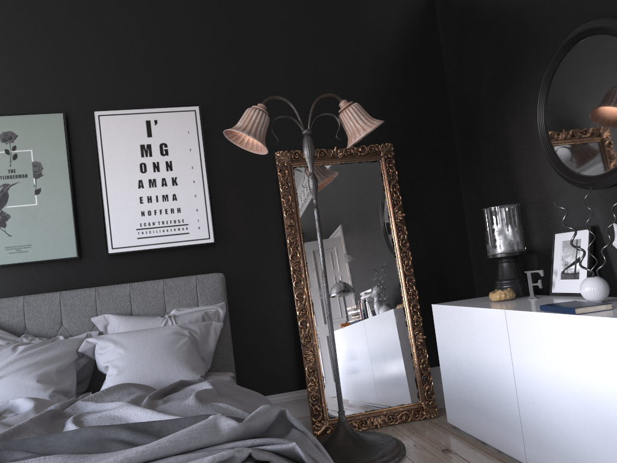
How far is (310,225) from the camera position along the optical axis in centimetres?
417

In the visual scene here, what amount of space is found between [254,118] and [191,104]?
867mm

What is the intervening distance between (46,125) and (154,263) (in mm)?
1246

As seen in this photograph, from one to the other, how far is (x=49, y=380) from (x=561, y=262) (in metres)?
3.16

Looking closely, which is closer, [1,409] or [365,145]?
[1,409]

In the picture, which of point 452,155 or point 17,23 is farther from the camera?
point 452,155

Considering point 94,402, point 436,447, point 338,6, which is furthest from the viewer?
point 338,6

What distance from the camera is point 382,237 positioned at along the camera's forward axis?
4271 mm

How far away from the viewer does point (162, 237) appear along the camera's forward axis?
395cm

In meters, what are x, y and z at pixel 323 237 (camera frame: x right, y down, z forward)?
(0.12, -0.04, 4.17)

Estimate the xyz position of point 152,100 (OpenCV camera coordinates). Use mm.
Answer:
(-1189, -1073, 4063)

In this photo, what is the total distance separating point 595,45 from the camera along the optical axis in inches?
115

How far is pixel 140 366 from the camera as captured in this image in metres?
3.14

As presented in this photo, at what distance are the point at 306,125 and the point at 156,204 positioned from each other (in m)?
1.34

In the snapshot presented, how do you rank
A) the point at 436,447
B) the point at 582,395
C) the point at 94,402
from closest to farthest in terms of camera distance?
1. the point at 582,395
2. the point at 94,402
3. the point at 436,447

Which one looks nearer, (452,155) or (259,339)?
(259,339)

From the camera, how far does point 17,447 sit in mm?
1923

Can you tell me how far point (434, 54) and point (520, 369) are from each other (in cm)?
288

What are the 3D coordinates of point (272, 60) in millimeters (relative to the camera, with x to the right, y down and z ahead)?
(-293, -1457, 4289)

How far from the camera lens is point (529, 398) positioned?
280 cm

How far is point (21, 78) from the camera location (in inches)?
153

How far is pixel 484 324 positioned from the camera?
10.4 ft

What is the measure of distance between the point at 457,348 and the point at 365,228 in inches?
47.7
